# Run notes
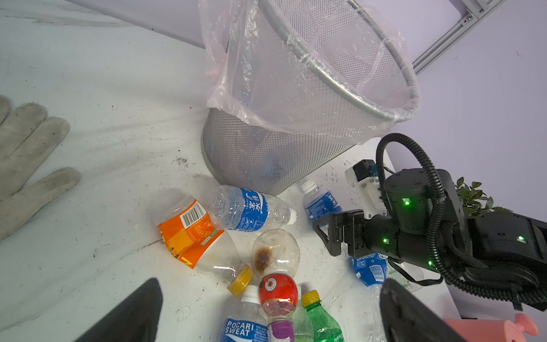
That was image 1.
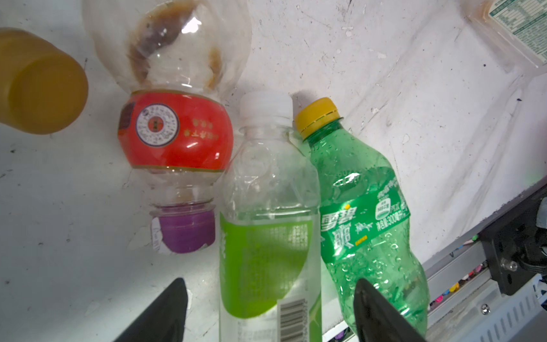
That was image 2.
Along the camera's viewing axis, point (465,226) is 22.1 cm out.
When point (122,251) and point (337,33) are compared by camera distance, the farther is point (337,33).
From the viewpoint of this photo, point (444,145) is 21.2 cm away.
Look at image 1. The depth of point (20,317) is 22.4 cm.
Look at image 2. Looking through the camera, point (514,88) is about 24.1 cm away.
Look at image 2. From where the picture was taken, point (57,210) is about 12.8 cm away.
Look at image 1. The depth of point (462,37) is 66.5 cm.
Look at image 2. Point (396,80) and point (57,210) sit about 26.7 cm from each other.
